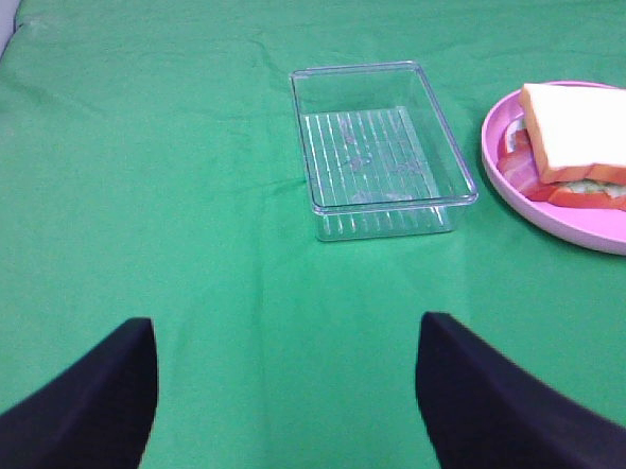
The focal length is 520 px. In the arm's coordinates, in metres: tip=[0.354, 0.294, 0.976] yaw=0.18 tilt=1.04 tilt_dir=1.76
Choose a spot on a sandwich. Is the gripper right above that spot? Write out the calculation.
Sandwich: pixel (572, 143)
Spot straight below the gripper: below the picture
Error right in the picture: about 0.245 m
Error up in the picture: about 0.273 m
Picture right, in the arm's axes = (cos(yaw), sin(yaw)) = (cos(0.18), sin(0.18)) = (0.984, 0.179)
Picture up, in the arm's axes = (-sin(yaw), cos(yaw)) = (-0.179, 0.984)
Move = error right * picture right + error up * picture up = 0.245 * (0.984, 0.179) + 0.273 * (-0.179, 0.984) = (0.192, 0.312) m
Goal = tip + move = (0.354, 0.294) + (0.192, 0.312) = (0.546, 0.606) m
Length of the move = sqrt(0.192^2 + 0.312^2) = 0.366 m
Lined up (within 0.02 m)? 0.366 >= 0.02, so no
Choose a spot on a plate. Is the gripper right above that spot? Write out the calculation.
Plate: pixel (572, 225)
Spot straight below the gripper: below the picture
Error right in the picture: about 0.231 m
Error up in the picture: about 0.204 m
Picture right, in the arm's axes = (cos(yaw), sin(yaw)) = (cos(0.18), sin(0.18)) = (0.984, 0.179)
Picture up, in the arm's axes = (-sin(yaw), cos(yaw)) = (-0.179, 0.984)
Move = error right * picture right + error up * picture up = 0.231 * (0.984, 0.179) + 0.204 * (-0.179, 0.984) = (0.191, 0.242) m
Goal = tip + move = (0.354, 0.294) + (0.191, 0.242) = (0.545, 0.536) m
Length of the move = sqrt(0.191^2 + 0.242^2) = 0.308 m
Lined up (within 0.02 m)? 0.308 >= 0.02, so no
